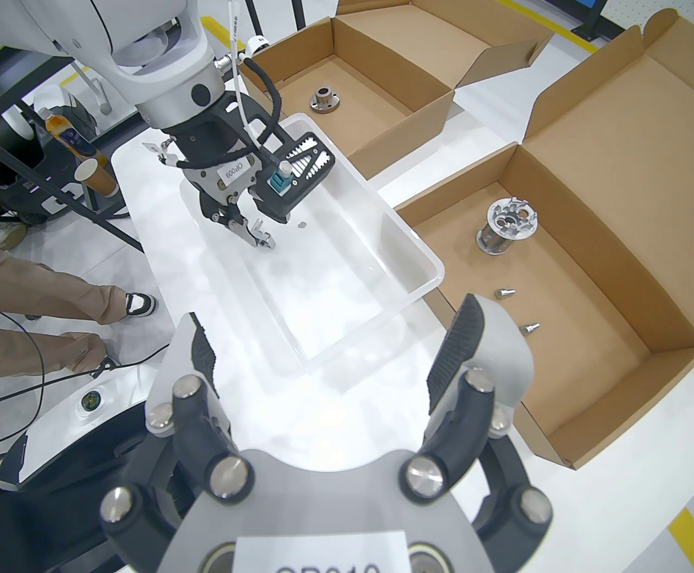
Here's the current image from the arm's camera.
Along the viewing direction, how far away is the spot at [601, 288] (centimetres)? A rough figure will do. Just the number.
32
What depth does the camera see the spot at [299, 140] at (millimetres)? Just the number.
218
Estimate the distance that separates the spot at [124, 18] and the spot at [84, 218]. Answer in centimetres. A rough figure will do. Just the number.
170
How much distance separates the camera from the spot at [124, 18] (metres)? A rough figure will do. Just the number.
0.14
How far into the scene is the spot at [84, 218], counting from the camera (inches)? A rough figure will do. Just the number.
51
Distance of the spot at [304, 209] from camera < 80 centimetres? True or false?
true
